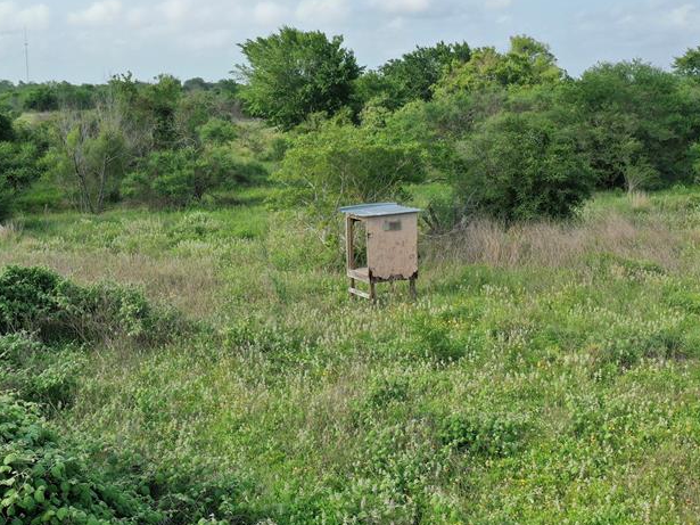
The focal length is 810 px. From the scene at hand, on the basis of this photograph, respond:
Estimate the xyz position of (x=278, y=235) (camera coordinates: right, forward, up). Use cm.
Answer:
(-156, 1748, 59)

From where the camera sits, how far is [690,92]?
30602 mm

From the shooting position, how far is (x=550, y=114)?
26304 millimetres

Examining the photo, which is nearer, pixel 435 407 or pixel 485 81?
pixel 435 407

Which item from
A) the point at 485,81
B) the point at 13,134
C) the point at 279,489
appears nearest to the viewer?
the point at 279,489

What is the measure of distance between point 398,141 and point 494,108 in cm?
1215

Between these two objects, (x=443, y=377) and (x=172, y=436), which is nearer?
(x=172, y=436)

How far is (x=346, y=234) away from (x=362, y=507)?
23.0 feet

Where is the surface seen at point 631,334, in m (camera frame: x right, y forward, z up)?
(3.15, 9.51, -0.82)

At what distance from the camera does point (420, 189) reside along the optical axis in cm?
2454

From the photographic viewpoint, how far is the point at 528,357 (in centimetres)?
900

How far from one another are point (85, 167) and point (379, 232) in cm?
1650

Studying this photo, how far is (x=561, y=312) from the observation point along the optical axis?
1062 cm

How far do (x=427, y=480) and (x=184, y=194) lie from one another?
66.3 ft

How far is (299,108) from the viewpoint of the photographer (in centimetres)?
3889

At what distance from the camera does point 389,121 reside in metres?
29.5

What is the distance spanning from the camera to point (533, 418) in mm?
7231

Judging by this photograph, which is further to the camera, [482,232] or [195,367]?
[482,232]

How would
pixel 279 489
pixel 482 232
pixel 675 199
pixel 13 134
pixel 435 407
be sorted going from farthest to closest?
pixel 13 134, pixel 675 199, pixel 482 232, pixel 435 407, pixel 279 489

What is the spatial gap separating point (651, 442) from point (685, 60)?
38.5 metres

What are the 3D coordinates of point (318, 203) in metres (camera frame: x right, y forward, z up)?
(-0.63, 15.91, 1.15)

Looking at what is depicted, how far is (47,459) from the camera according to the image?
4497mm

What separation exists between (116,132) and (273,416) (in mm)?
20497
